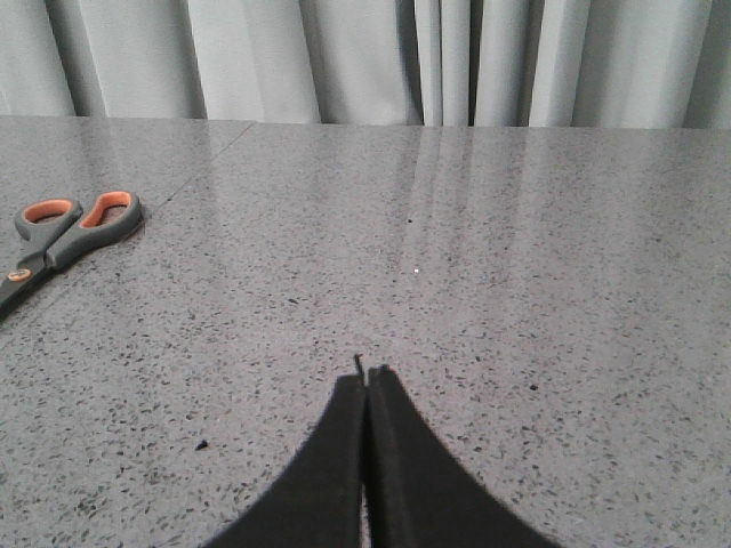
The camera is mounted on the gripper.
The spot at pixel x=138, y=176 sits 465 mm from the camera.
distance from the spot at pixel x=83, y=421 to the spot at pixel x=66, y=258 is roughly 139 mm
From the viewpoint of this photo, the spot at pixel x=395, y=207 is 404 mm away.
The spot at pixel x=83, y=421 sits 218 mm from the camera.
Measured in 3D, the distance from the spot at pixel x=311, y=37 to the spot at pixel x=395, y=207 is 287 mm.
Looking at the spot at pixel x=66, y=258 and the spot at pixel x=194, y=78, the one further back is the spot at pixel x=194, y=78.
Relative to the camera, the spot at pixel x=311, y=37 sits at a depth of 595 mm.
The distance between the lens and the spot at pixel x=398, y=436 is 86 mm.
